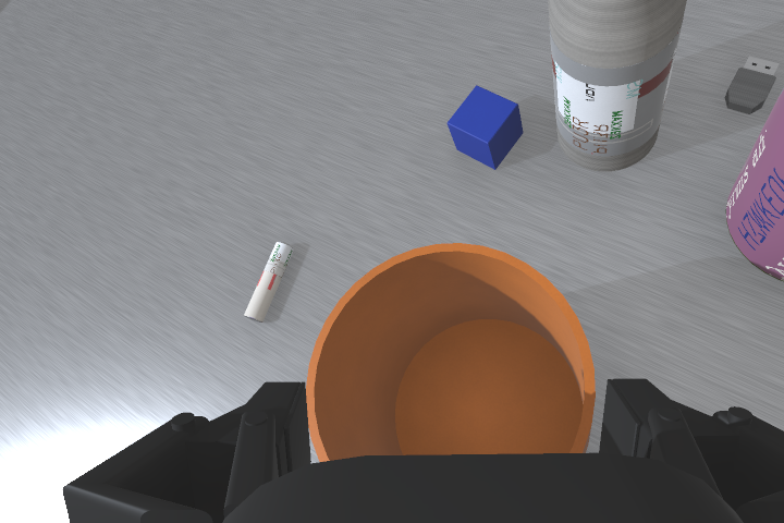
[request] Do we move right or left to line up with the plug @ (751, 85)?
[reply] Right.
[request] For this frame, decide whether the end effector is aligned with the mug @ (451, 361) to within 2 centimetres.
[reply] Nope.
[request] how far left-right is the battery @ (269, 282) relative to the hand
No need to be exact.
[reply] Left: 9 centimetres.
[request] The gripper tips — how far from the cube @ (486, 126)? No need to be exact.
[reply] Approx. 18 centimetres.
